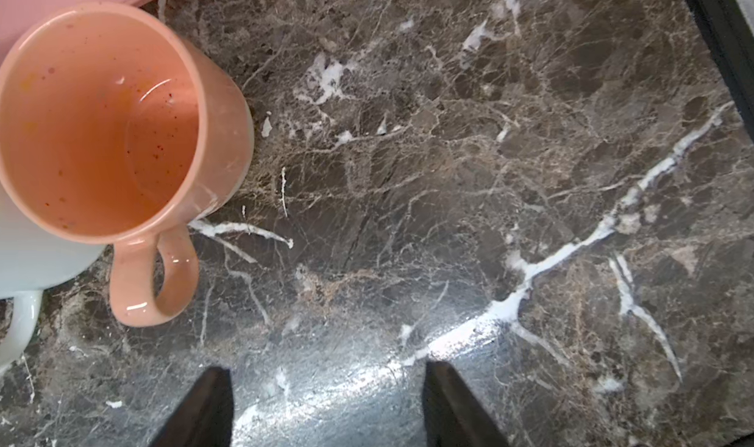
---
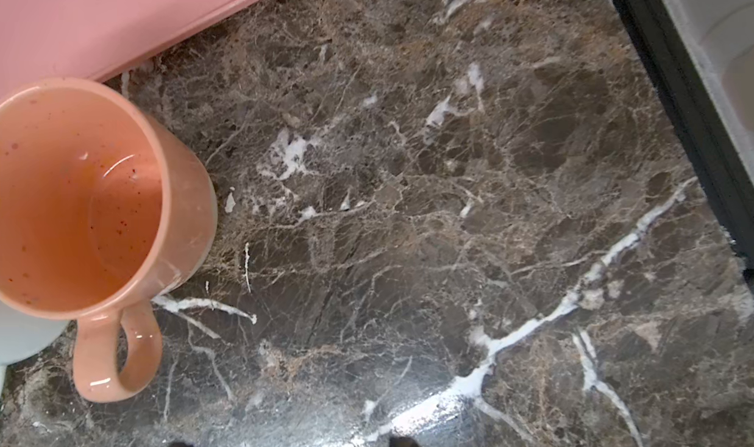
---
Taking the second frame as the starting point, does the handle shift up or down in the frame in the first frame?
up
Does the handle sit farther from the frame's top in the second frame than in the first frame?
yes
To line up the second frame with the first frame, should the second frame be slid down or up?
up
